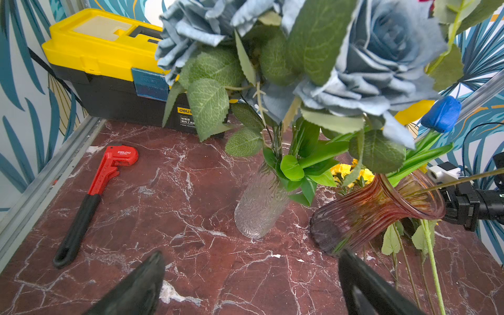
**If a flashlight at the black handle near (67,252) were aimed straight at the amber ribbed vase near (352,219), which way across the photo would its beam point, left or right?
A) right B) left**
A) right

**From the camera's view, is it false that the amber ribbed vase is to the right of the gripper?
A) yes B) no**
B) no

